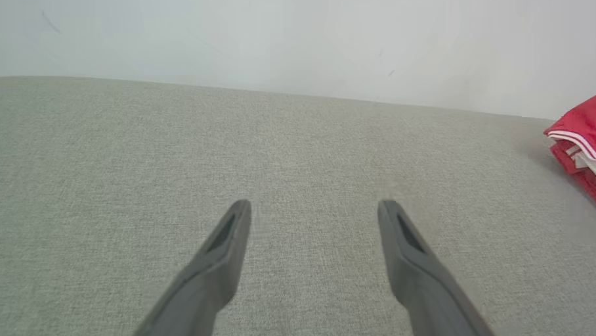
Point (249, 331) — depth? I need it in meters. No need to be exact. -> approximately 0.18 meters
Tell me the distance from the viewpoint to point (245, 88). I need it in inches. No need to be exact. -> approximately 23 inches
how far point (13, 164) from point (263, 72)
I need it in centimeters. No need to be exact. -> approximately 41 centimeters
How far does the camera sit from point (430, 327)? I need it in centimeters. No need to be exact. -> approximately 6 centimeters
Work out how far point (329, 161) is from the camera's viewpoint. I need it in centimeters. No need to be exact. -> approximately 31 centimeters
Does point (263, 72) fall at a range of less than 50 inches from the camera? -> yep
